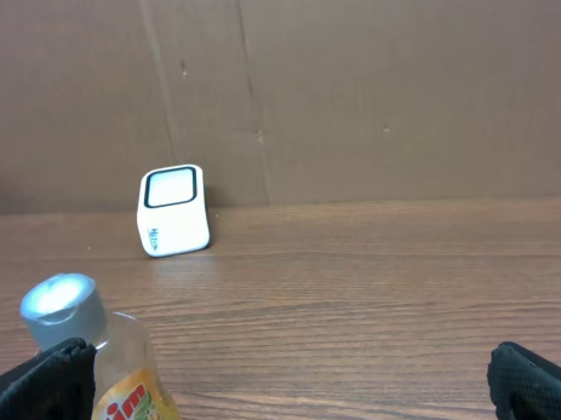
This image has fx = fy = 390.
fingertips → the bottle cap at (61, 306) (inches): 5.5
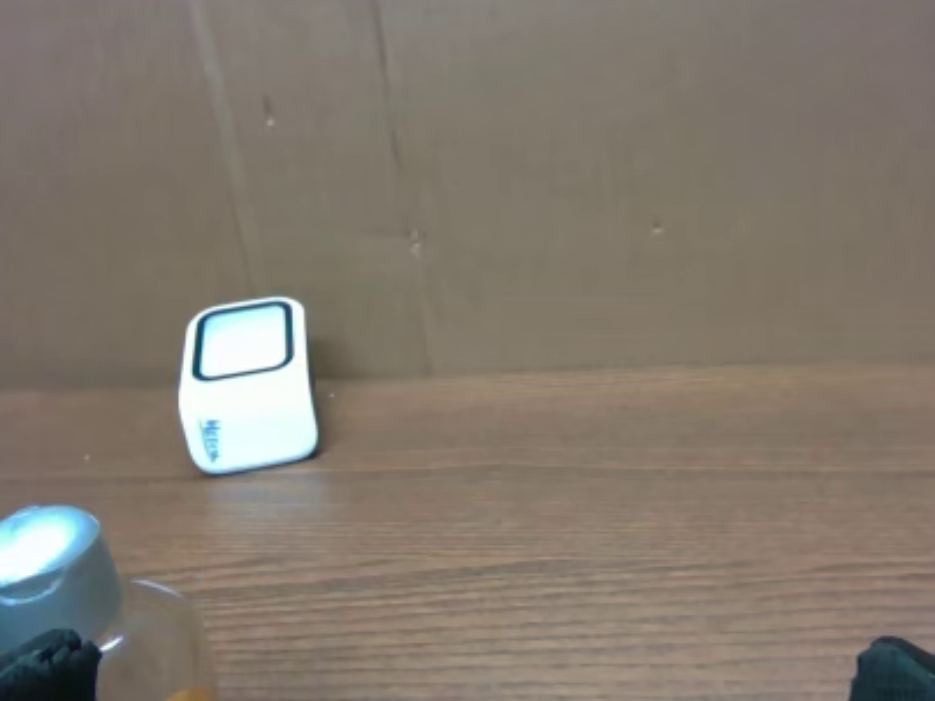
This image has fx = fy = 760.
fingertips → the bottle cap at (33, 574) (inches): 5.6
